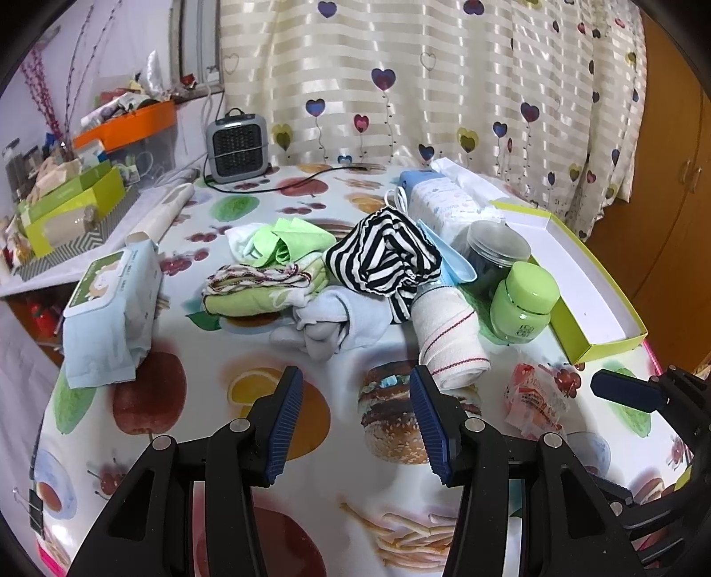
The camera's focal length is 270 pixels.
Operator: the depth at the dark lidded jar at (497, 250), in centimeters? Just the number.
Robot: 23
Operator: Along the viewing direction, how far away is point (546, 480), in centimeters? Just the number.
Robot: 5
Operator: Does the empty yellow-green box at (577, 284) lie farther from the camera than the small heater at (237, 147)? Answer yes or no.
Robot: no
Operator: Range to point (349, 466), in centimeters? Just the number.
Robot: 15
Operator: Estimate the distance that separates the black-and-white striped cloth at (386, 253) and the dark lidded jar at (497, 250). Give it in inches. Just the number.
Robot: 4
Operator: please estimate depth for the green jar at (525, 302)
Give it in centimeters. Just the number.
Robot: 19
